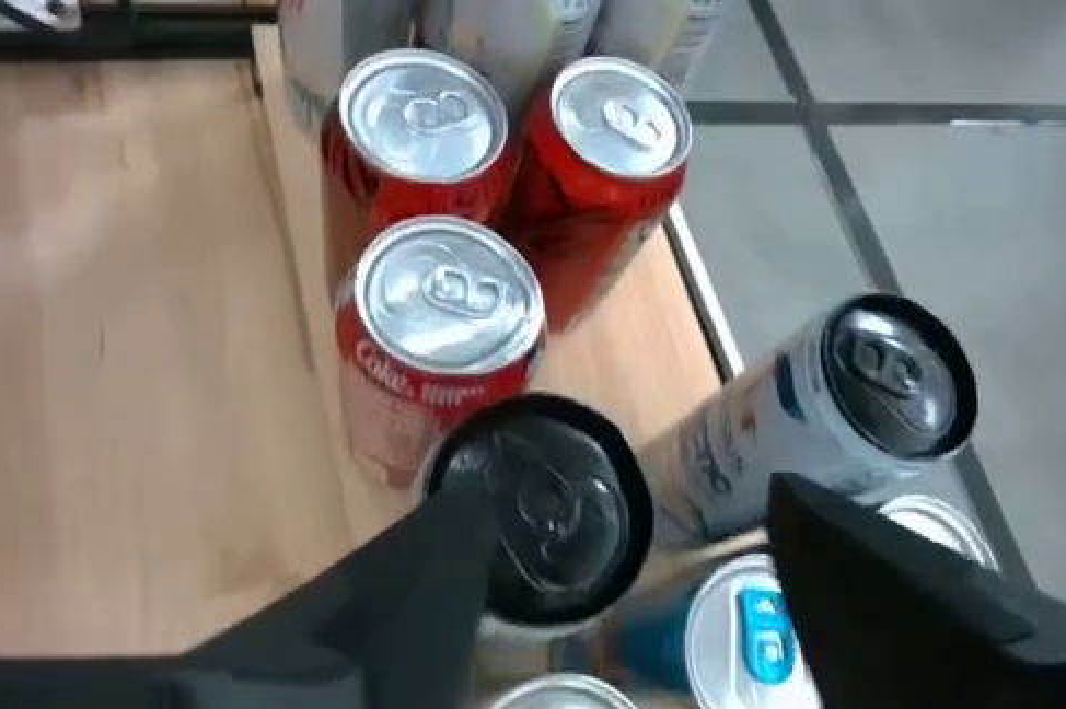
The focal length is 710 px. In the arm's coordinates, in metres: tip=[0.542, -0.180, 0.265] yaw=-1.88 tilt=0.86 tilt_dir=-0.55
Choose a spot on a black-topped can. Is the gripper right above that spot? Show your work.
Black-topped can: at (541, 508)
Going straight down, the gripper lands at: (558, 581)
Error right in the picture ≈ -0.004 m
Error up in the picture ≈ 0.016 m
Picture right, in the arm's axes = (cos(yaw), sin(yaw)) = (cos(-1.88), sin(-1.88)) = (-0.304, -0.953)
Picture up, in the arm's axes = (-sin(yaw), cos(yaw)) = (0.953, -0.304)
Move = error right × picture right + error up × picture up = -0.004 × (-0.304, -0.953) + 0.016 × (0.953, -0.304) = (0.016, -0.001) m
Goal = tip + move = (0.542, -0.180) + (0.016, -0.001) = (0.558, -0.181) m
Distance to move = √(0.016² + (-0.001)²) = 0.016 m
Lined up (within 0.02 m)? 0.016 < 0.02, so yes
